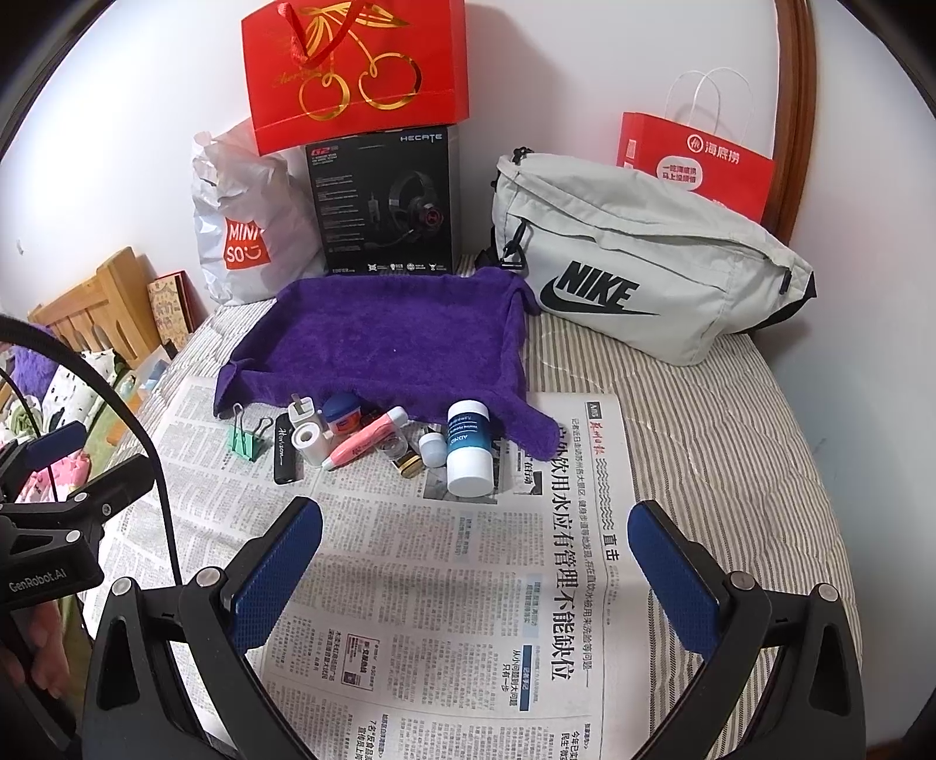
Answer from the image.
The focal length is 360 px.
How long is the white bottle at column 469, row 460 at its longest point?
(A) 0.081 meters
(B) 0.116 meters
(A)

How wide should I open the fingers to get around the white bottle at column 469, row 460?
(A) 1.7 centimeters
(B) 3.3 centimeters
(B)

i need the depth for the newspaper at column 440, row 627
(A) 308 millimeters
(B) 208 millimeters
(B)

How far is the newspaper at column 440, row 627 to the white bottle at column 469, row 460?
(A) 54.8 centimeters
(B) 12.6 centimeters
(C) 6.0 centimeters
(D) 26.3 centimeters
(B)

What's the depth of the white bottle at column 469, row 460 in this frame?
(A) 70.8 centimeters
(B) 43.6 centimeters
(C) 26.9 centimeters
(C)

